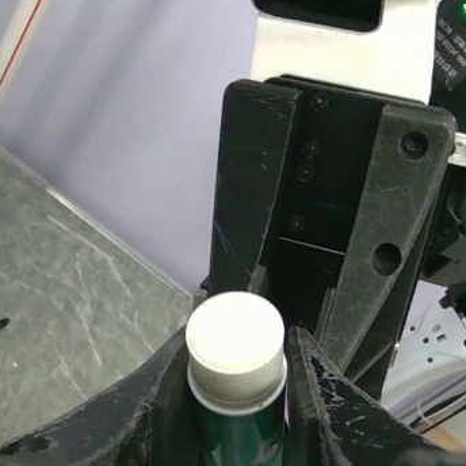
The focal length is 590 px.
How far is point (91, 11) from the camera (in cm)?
72.5
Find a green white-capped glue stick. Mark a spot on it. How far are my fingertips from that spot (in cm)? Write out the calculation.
Where the fingertips would meet: at (246, 336), depth: about 14.9 cm
Green white-capped glue stick: at (235, 331), depth: about 10.5 cm
Forward = object depth - fingertip depth = 10.5 - 14.9 = -4.4 cm
Right of the fingertips: about 0.0 cm
Down from the fingertips: about -0.6 cm
Straight-line distance = sqrt(forward^2 + right^2 + down^2) = sqrt((-4.4)^2 + 0.0^2 + (-0.6)^2) = 4.4 cm
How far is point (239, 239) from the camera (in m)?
0.173
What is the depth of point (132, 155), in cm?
81.5
